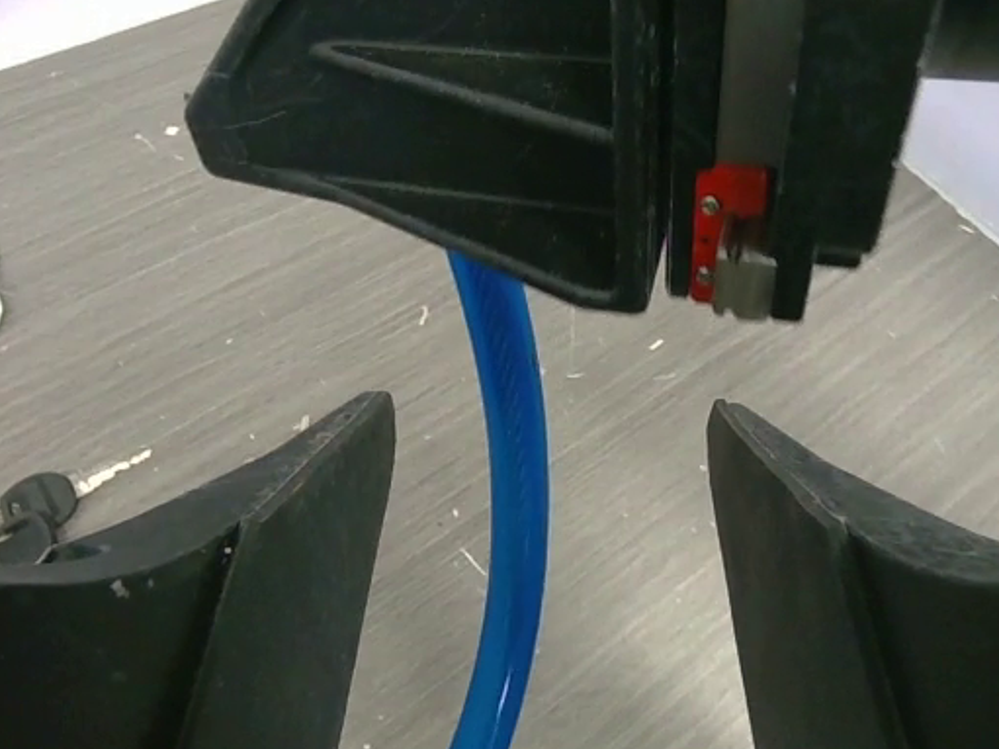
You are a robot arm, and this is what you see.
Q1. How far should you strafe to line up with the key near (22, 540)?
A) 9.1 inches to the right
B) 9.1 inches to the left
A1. B

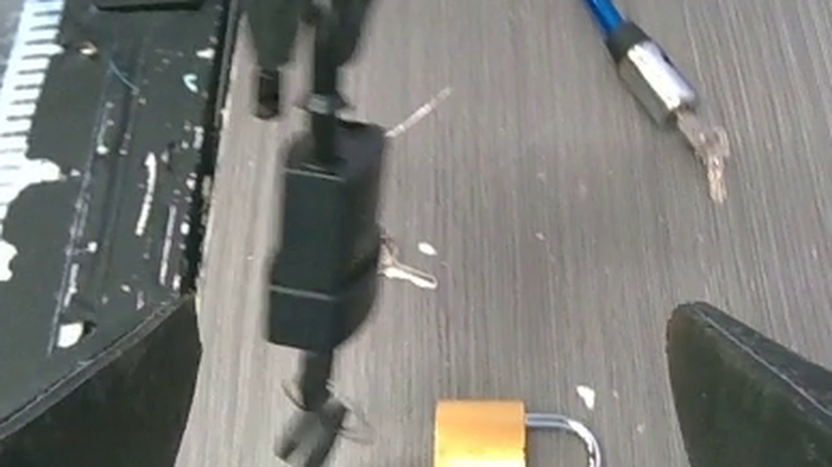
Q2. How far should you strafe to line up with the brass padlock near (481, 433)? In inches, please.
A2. 0.7 inches to the right

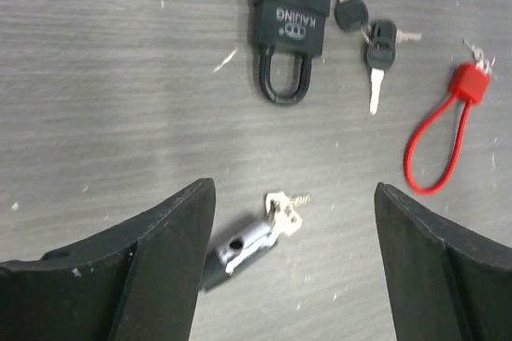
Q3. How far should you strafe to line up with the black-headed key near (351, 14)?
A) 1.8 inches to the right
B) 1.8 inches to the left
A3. A

